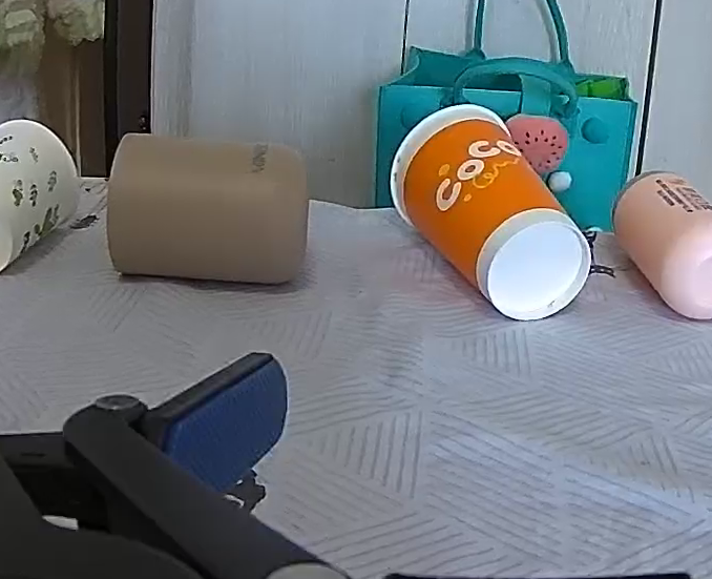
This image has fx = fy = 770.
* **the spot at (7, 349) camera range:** 34cm
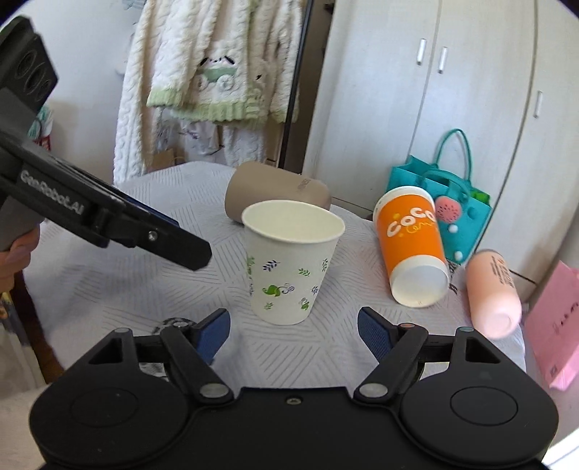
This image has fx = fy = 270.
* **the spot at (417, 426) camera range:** 4cm
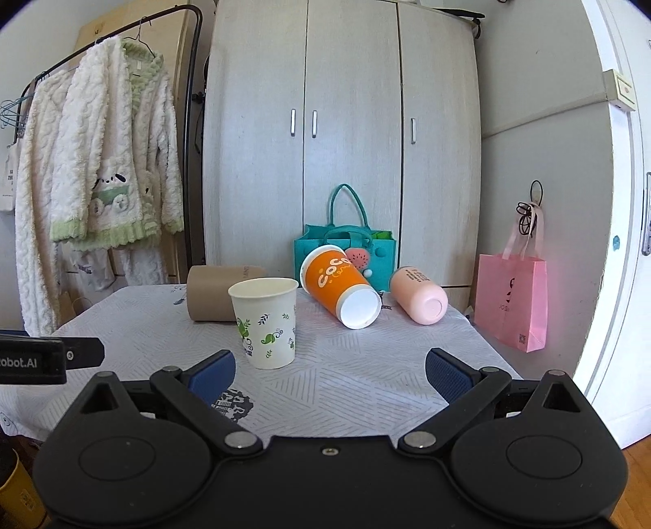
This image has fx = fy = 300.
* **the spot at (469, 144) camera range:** 102cm
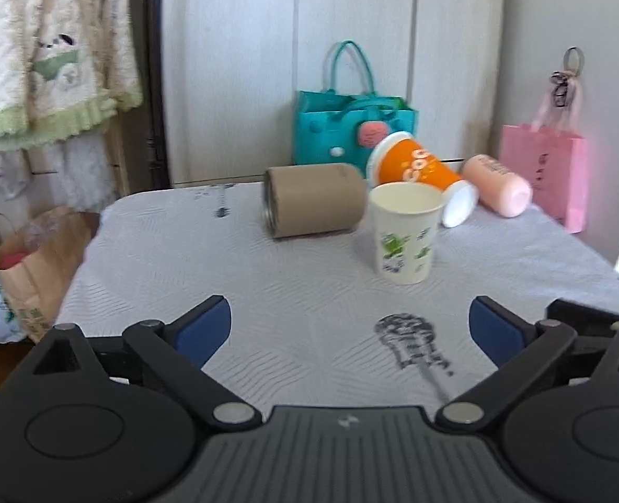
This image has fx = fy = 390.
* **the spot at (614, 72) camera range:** 67cm
